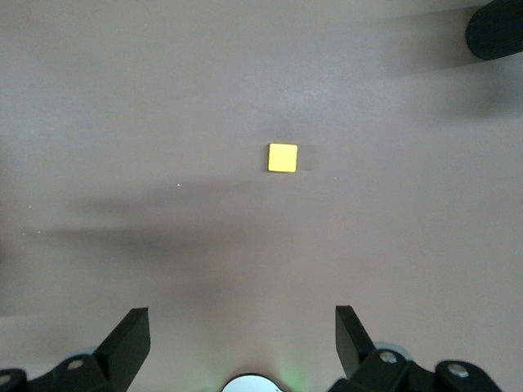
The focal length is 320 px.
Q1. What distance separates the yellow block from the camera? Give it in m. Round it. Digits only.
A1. 0.57

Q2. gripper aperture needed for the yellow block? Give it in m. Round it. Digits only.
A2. 0.05

